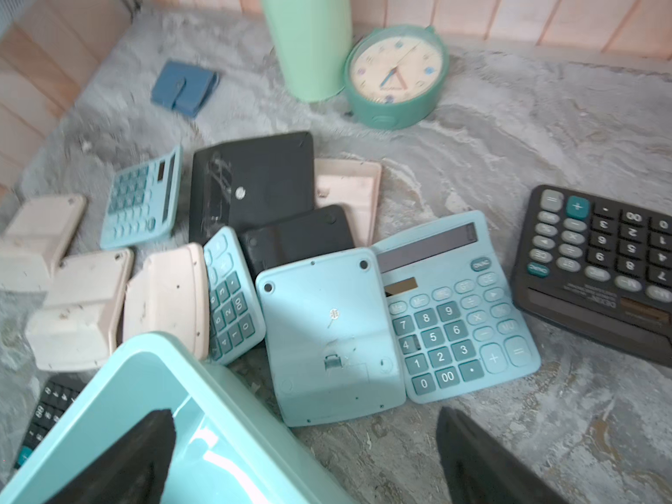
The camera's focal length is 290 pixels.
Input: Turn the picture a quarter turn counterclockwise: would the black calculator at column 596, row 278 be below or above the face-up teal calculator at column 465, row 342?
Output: Above
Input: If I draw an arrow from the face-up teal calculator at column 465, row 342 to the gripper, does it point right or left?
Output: Left
